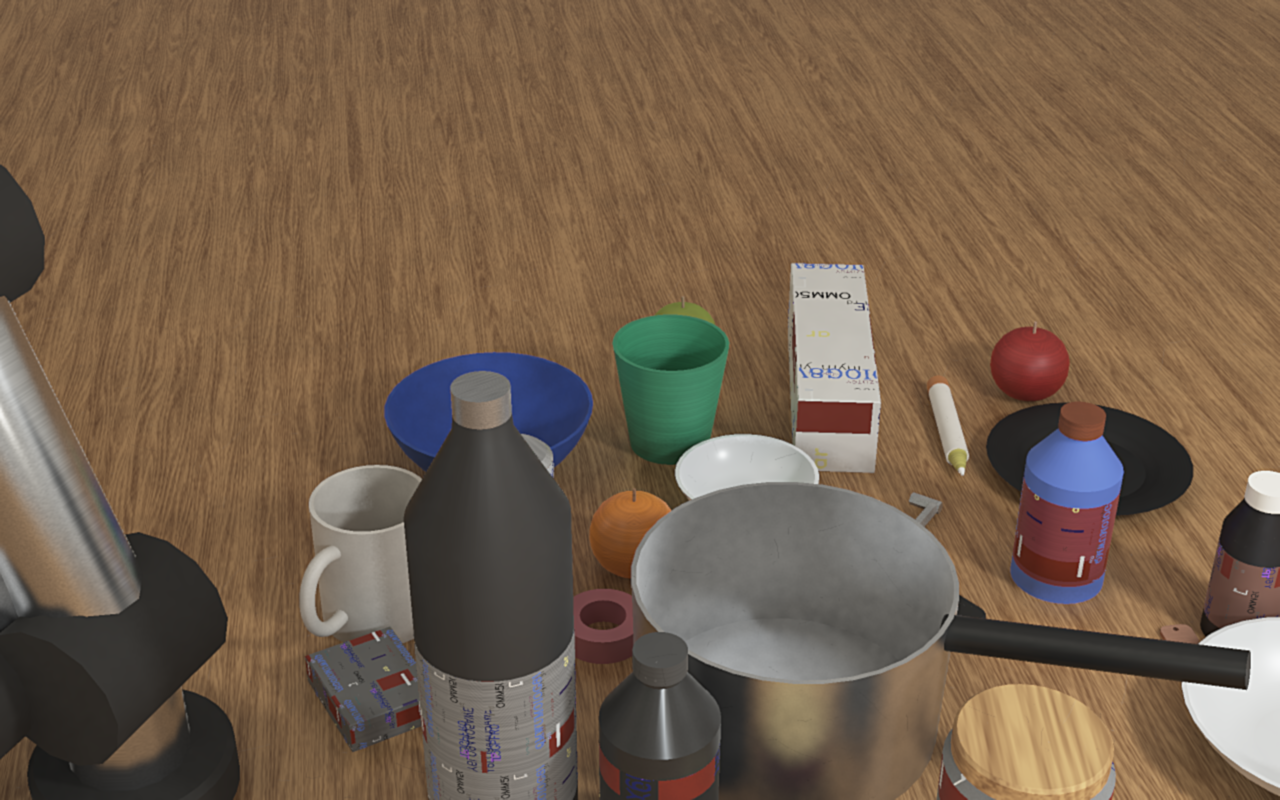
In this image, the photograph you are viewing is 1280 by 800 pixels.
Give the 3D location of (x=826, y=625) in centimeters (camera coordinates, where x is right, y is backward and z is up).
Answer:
(12.9, -117.3, -15.6)

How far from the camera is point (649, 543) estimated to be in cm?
107.7

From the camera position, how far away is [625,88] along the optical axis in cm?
202.4

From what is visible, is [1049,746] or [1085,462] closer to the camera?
[1049,746]

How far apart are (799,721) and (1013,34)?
1430 millimetres

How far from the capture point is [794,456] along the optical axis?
4.314 feet

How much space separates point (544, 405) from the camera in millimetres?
1377

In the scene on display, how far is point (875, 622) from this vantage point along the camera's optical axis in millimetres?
1149

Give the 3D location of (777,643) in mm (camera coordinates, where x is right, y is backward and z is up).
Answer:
(94, -1156, -166)

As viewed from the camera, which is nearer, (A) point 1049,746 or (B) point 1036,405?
(A) point 1049,746

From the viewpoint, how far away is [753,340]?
151.5 centimetres

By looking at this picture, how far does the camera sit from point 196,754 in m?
1.021

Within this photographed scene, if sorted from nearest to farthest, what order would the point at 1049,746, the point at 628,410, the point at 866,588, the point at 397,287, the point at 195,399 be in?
the point at 1049,746 < the point at 866,588 < the point at 628,410 < the point at 195,399 < the point at 397,287

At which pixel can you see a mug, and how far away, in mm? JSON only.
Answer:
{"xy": [359, 560], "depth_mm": 1119}

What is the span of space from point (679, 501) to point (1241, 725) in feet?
1.429

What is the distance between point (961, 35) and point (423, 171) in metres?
0.770

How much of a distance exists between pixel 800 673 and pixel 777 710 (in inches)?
6.44

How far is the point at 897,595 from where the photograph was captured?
112.2cm

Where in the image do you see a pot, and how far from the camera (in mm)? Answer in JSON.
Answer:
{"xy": [842, 618], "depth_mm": 1165}
